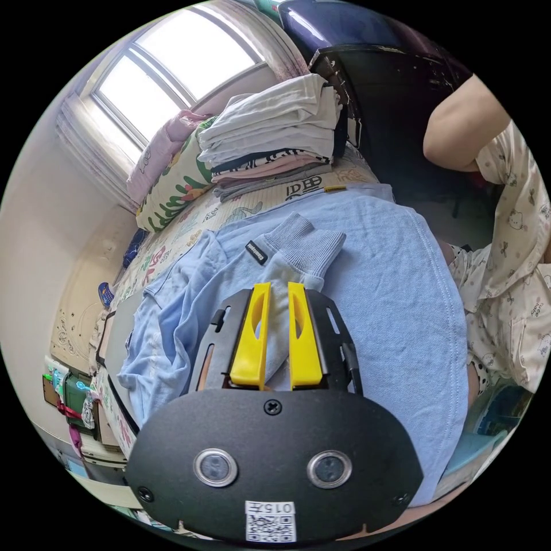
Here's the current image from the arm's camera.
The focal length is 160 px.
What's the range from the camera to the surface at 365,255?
around 17.2 centimeters
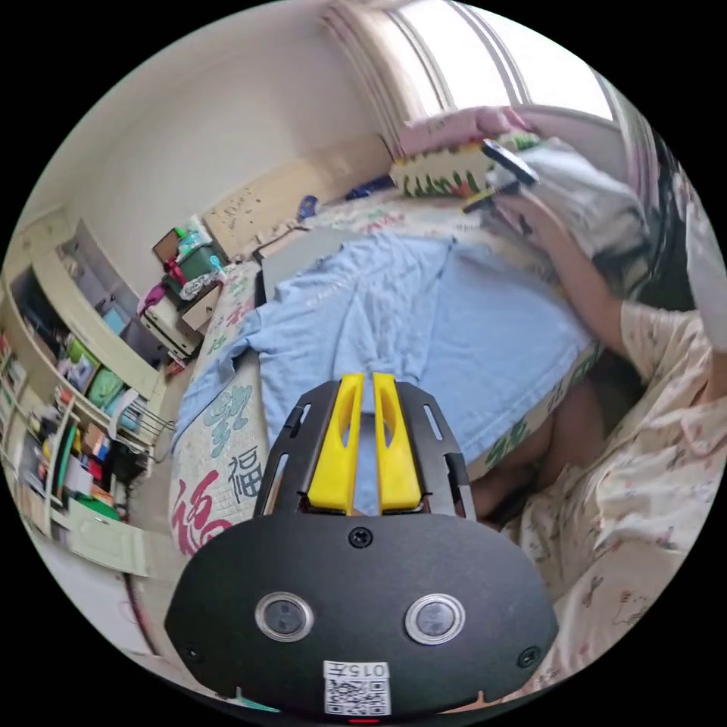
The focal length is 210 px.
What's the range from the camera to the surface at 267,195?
around 149.8 centimeters
